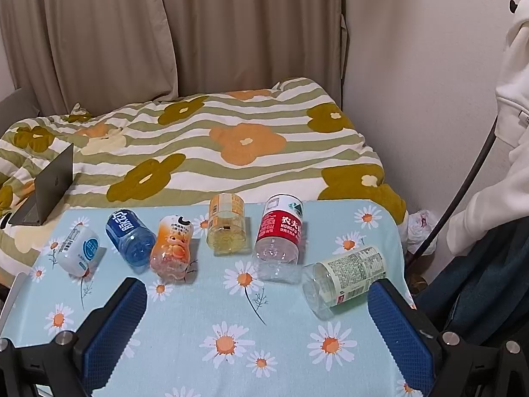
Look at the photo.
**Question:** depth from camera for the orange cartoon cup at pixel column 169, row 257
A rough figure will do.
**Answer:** 0.35 m

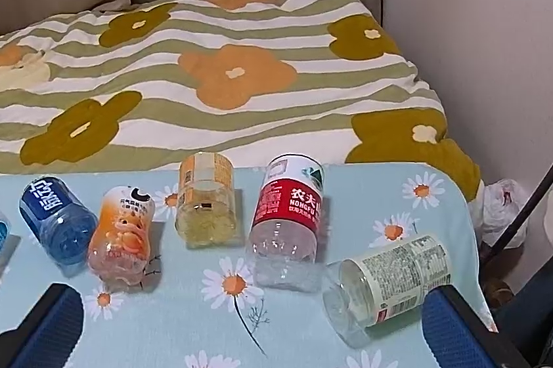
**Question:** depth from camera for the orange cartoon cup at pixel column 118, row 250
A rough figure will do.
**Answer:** 0.35 m

